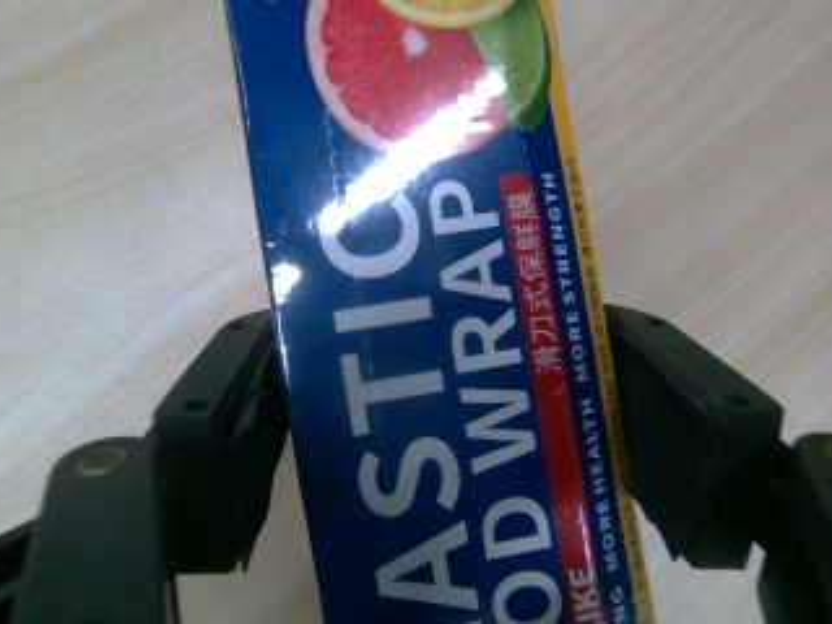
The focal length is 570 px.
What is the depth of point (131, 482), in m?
0.063
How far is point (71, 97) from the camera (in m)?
0.122
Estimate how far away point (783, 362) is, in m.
0.153
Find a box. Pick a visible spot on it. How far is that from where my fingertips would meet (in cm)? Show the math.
Where the fingertips would meet: at (433, 349), depth ≈ 11.4 cm
Box: at (440, 321), depth ≈ 7.1 cm
Forward = object depth − fingertip depth = 7.1 − 11.4 = -4.3 cm
Right of the fingertips ≈ -0.3 cm
Down from the fingertips ≈ -0.6 cm
Distance = √(forward² + right² + down²) = √((-4.3)² + (-0.3)² + (-0.6)²) = 4.4 cm
